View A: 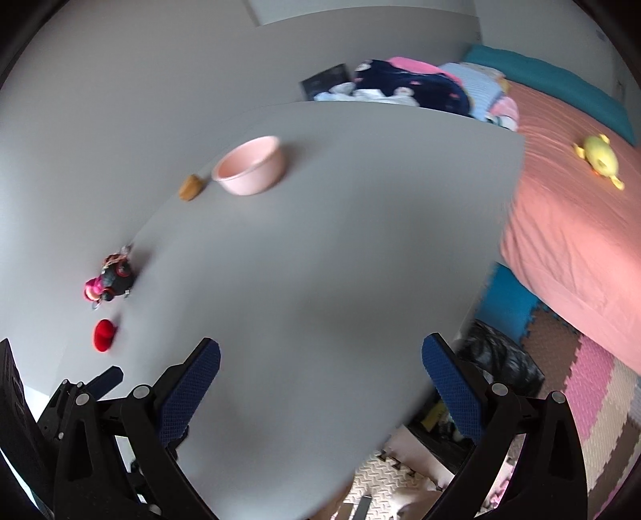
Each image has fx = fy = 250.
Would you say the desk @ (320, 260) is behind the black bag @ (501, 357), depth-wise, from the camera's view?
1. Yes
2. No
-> 2. No
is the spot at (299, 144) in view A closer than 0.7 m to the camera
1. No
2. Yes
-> 2. Yes
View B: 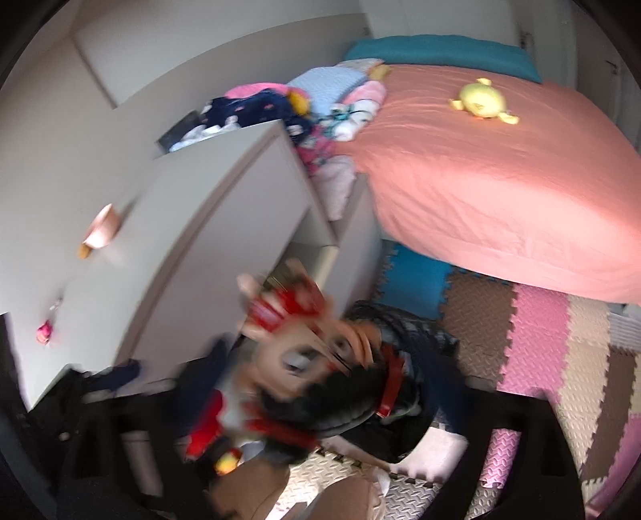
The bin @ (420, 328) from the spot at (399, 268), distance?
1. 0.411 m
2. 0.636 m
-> 1. 0.411 m
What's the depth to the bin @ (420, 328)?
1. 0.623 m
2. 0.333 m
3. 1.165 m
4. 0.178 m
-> 1. 0.623 m
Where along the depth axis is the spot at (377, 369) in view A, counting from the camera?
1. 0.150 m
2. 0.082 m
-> 1. 0.150 m
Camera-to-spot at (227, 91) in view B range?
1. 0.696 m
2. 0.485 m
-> 1. 0.696 m
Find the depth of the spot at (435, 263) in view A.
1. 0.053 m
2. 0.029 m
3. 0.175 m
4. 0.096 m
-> 3. 0.175 m
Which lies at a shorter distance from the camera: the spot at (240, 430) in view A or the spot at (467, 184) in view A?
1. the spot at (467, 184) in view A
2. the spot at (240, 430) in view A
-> 2. the spot at (240, 430) in view A
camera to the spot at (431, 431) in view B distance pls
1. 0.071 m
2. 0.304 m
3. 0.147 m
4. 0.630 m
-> 4. 0.630 m
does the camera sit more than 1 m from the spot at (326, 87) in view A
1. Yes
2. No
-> 2. No
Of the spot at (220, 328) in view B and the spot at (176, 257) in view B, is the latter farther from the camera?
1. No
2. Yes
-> 1. No
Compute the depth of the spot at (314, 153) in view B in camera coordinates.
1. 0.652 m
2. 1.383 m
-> 1. 0.652 m
